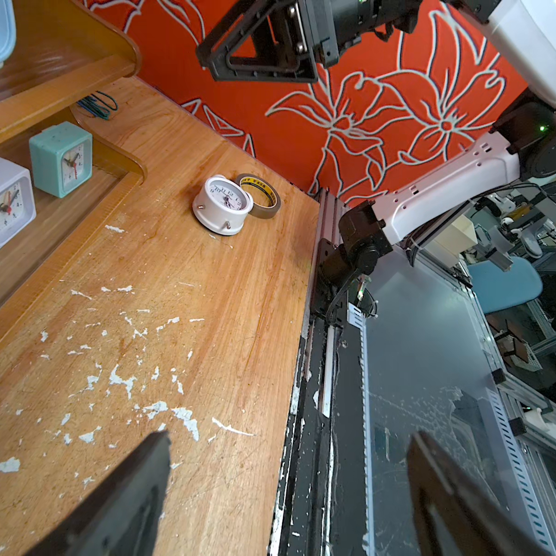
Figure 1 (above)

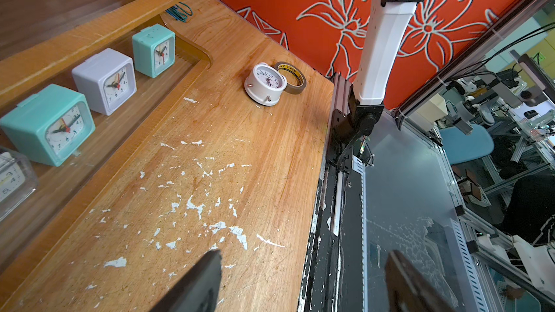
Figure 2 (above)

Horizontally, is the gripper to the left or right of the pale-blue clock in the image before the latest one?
right

